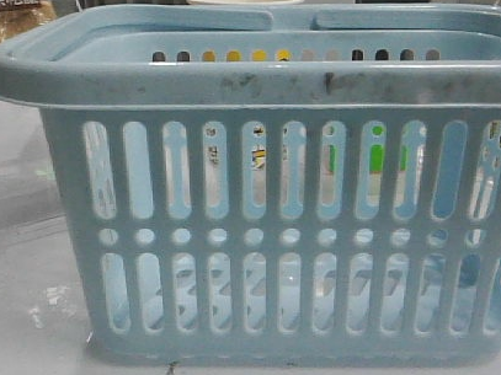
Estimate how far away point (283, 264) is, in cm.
32.3
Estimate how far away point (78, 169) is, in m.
0.301
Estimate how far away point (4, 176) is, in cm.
63.8
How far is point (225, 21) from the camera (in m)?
0.461
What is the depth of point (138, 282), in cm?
32.7
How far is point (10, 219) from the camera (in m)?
0.540
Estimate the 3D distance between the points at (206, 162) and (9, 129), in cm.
58.3
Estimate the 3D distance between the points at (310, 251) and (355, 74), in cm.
10.1
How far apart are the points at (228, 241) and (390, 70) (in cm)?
12.1
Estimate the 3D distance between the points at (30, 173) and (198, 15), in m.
0.293
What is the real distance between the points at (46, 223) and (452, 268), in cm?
36.1
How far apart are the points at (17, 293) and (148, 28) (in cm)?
21.9
